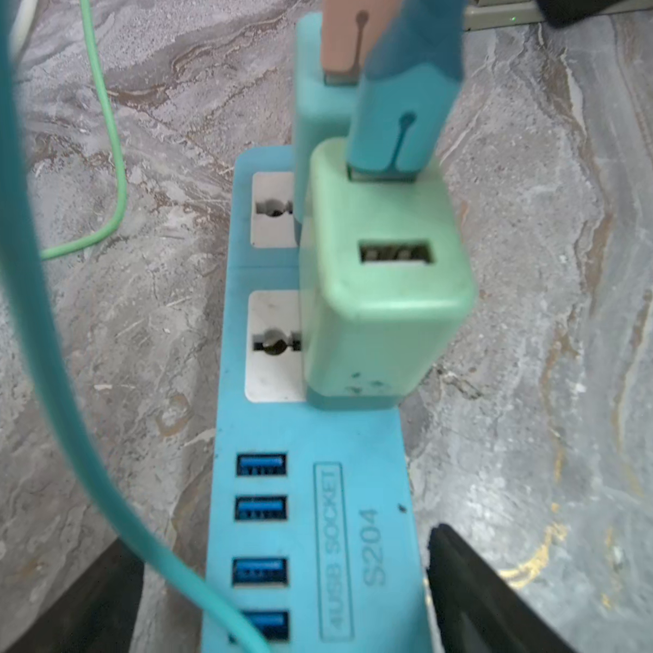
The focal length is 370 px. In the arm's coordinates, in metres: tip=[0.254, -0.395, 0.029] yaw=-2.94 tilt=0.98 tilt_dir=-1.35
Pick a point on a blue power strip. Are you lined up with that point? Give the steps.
Blue power strip: pixel (312, 559)
Where the gripper would land if lowered straight down: (287, 540)
Offset right in the image ≈ 0.005 m
Offset up in the image ≈ -0.003 m
Image right, in the arm's axes = (cos(yaw), sin(yaw)) = (cos(-2.94), sin(-2.94)) = (-0.980, -0.200)
Image up, in the arm's axes = (-sin(yaw), cos(yaw)) = (0.200, -0.980)
Move = offset right · image right + offset up · image up = 0.005 · (-0.980, -0.200) + (-0.003) · (0.200, -0.980) = (-0.005, 0.002) m
New position = tip + move = (0.254, -0.395) + (-0.005, 0.002) = (0.249, -0.393) m
Distance to move = √((-0.005)² + 0.002²) = 0.005 m
Lined up (within 0.02 m)? 0.005 < 0.02, so yes
